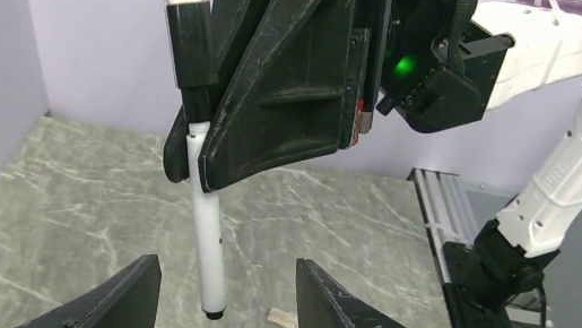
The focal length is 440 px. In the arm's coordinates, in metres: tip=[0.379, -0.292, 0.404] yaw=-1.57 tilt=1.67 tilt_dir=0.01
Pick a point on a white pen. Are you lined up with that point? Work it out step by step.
White pen: at (187, 10)
Where the gripper would land if lowered straight down: below the image
Offset right in the image ≈ -0.019 m
Offset up in the image ≈ 0.034 m
Image right, in the arm's axes = (cos(yaw), sin(yaw)) = (cos(-1.57), sin(-1.57)) = (0.001, -1.000)
Image up, in the arm's axes = (-sin(yaw), cos(yaw)) = (1.000, 0.001)
Move = offset right · image right + offset up · image up = -0.019 · (0.001, -1.000) + 0.034 · (1.000, 0.001) = (0.034, 0.019) m
Target = tip + move = (0.379, -0.292) + (0.034, 0.019) = (0.413, -0.273) m
Length of the move = √(0.034² + 0.019²) = 0.039 m
Lined up (within 0.02 m)? 0.039 ≥ 0.02, so no
